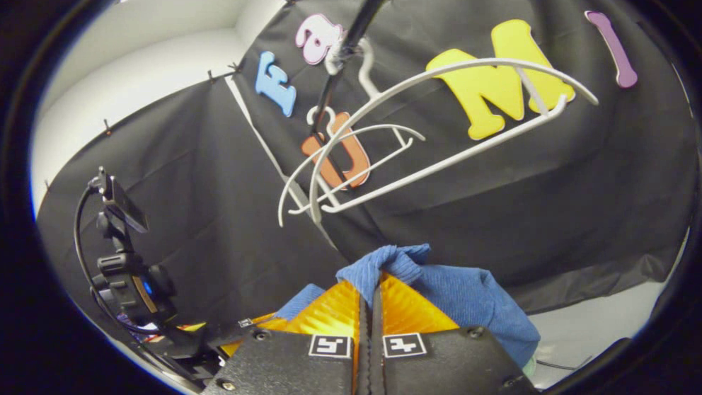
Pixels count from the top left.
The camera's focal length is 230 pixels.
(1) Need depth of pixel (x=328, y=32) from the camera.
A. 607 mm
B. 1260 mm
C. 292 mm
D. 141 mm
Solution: A. 607 mm
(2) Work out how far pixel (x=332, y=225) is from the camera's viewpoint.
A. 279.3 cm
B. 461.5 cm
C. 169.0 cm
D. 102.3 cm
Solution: D. 102.3 cm
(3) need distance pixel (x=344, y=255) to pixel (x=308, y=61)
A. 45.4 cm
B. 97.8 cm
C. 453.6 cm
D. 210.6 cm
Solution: B. 97.8 cm
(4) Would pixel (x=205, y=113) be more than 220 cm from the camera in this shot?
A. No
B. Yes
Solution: A. No
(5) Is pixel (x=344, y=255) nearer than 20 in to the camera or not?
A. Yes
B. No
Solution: B. No
